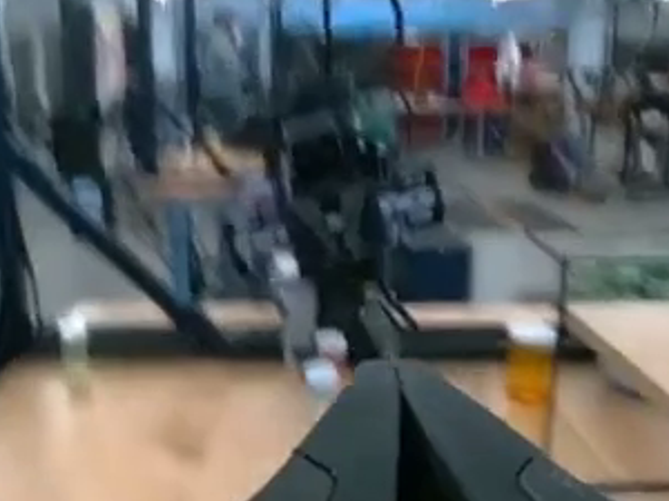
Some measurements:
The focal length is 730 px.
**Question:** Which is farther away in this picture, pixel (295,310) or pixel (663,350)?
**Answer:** pixel (295,310)

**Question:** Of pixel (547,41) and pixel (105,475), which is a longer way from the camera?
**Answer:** pixel (547,41)

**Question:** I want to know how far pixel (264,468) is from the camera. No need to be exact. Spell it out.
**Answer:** five hundred seventy-two millimetres

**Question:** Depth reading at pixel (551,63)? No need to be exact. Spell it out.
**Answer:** two thousand nine hundred eighteen millimetres

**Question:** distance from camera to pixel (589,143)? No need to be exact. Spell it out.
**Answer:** two thousand nine hundred fifty-nine millimetres

